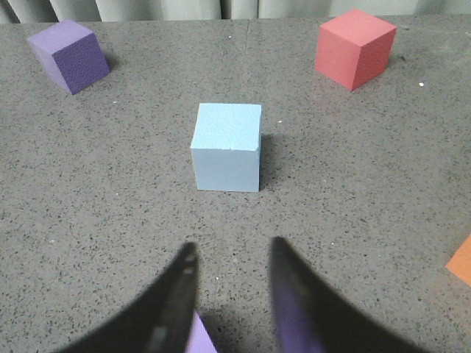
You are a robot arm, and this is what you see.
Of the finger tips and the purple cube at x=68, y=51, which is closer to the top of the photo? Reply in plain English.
The purple cube at x=68, y=51 is nearer the top of the photo than the finger tips.

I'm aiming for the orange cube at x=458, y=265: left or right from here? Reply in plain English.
That's right.

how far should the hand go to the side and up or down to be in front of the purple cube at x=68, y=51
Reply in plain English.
That's 0.200 metres to the left and 0.049 metres up.

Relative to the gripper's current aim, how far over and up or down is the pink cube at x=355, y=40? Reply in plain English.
0.127 metres to the right and 0.061 metres up, roughly.

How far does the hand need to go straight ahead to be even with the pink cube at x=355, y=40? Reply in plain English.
0.321 metres or so.

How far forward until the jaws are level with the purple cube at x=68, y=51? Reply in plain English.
0.352 metres forward.

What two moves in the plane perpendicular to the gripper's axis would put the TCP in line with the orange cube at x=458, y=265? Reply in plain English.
The sideways and vertical offset from the gripper's axis to the orange cube at x=458, y=265 is 0.167 metres to the right and 0.095 metres down.

